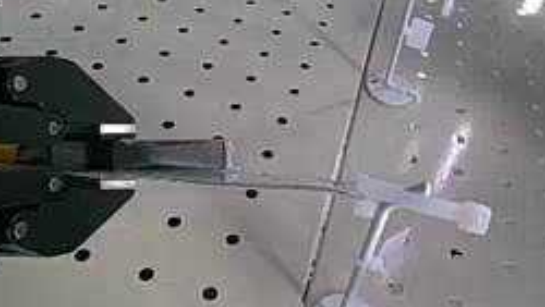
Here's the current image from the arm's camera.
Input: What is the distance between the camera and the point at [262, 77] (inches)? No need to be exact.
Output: about 12 inches
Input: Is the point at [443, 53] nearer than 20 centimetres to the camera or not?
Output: nope
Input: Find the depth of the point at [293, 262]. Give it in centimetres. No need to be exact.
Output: about 22 centimetres
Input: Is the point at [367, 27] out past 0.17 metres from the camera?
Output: yep
